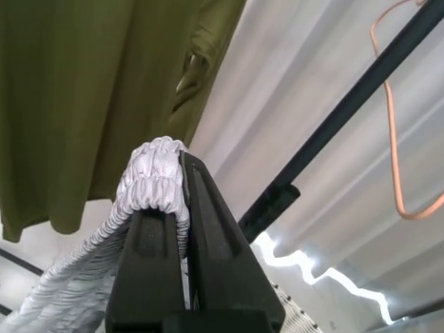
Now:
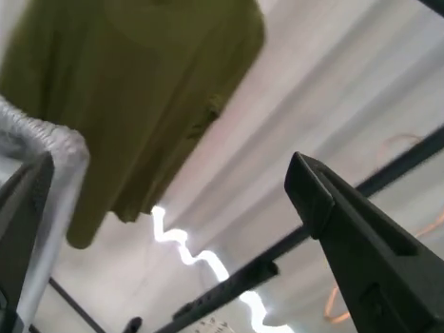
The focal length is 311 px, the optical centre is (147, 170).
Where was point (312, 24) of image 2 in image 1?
out of view
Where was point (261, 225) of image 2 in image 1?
[251, 162]
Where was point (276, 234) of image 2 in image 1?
[267, 166]
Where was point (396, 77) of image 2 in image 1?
out of view
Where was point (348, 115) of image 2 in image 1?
[313, 21]
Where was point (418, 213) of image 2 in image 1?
[401, 104]
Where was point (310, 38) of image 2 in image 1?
out of view
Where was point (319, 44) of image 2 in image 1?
out of view
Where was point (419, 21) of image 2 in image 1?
out of view
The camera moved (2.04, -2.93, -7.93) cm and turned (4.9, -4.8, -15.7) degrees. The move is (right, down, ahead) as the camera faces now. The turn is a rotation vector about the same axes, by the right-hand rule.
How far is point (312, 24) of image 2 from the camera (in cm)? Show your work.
Match in image 1: out of view, so can't triangulate
Estimated depth ≈ 86.3 cm
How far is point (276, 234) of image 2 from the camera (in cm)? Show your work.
Match in image 1: (267, 166)
Lens distortion: small
Without the rotation = (267, 166) rotated by (-4.9, 4.8, 15.7) degrees = (291, 230)
Parallax in x = 291 − 276 = 15 px
Pixels from centre = 291 − 147 = 144 px
Depth = (focal length × move right − pixels from centre × move ahead) ÷ parallax = (311 × 2.04 − 144 × (-7.93)) ÷ 15 = (634.44 − (-1141.92)) ÷ 15 = 1776.36 ÷ 15 = 118.4 cm
